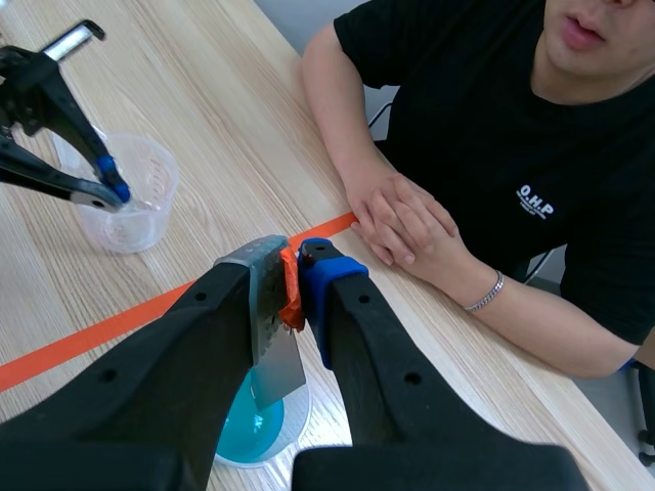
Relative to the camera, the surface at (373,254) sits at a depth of 53 cm.
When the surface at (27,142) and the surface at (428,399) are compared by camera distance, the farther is the surface at (27,142).
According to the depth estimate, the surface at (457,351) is 50 cm from the camera.
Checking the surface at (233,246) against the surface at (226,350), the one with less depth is the surface at (226,350).
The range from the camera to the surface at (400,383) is 7 cm.
